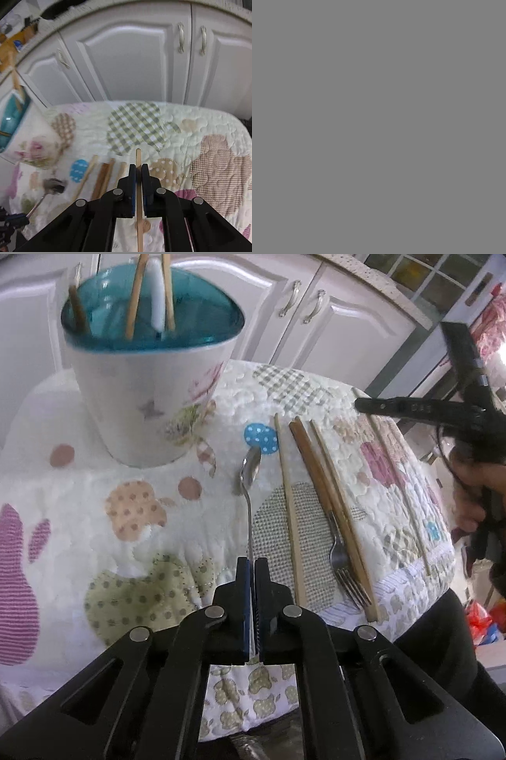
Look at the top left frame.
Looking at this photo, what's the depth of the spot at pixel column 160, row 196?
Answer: Looks like 6.8 centimetres.
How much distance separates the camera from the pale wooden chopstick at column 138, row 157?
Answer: It's about 12.9 centimetres away.
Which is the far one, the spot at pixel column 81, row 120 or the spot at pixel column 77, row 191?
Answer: My answer is the spot at pixel column 81, row 120.
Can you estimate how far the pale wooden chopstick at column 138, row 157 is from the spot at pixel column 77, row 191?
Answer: My estimate is 12.6 centimetres.
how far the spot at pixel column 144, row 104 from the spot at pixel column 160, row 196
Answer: Roughly 18.6 centimetres in a straight line.
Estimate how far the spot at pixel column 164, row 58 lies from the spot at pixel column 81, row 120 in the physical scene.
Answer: That's roughly 33.3 centimetres.
